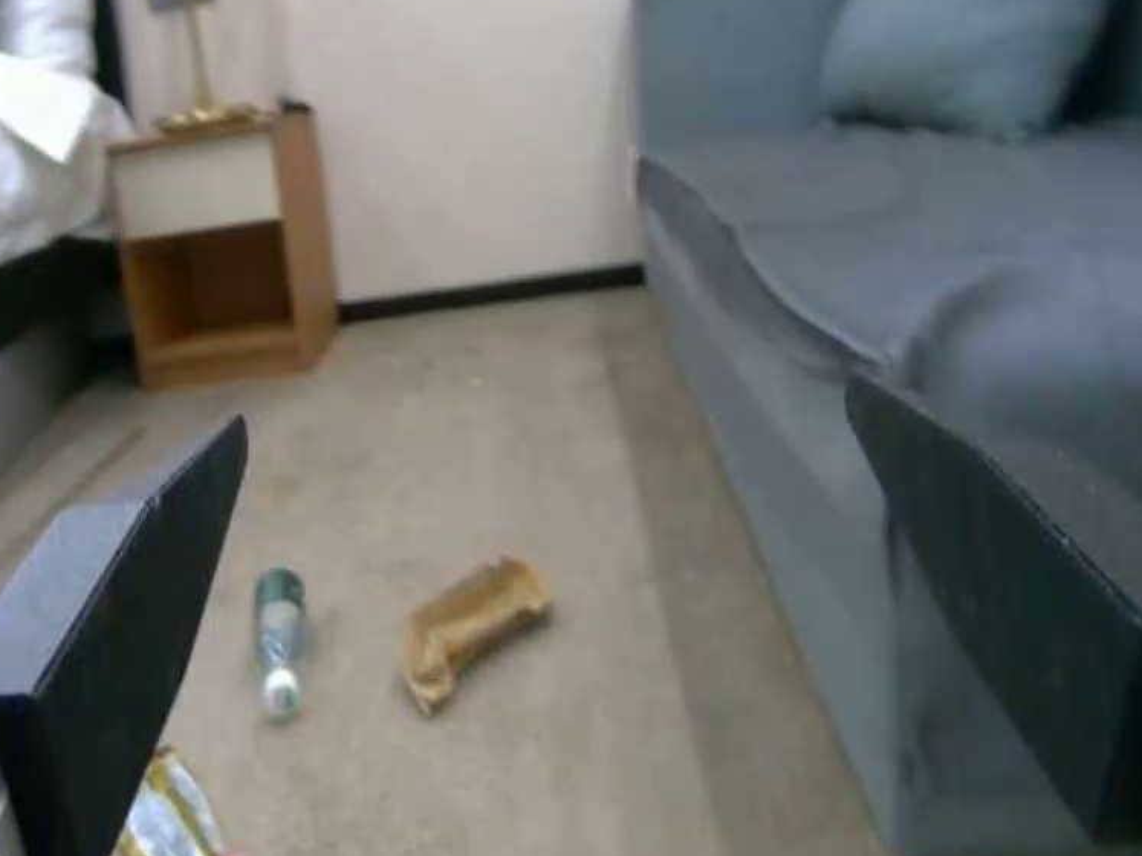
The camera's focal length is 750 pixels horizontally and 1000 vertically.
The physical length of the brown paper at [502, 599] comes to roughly 6.7 inches.
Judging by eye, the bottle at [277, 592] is 32.8 inches from the camera.
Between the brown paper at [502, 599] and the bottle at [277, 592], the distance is 9.8 inches.
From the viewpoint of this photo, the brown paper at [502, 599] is 31.8 inches away.
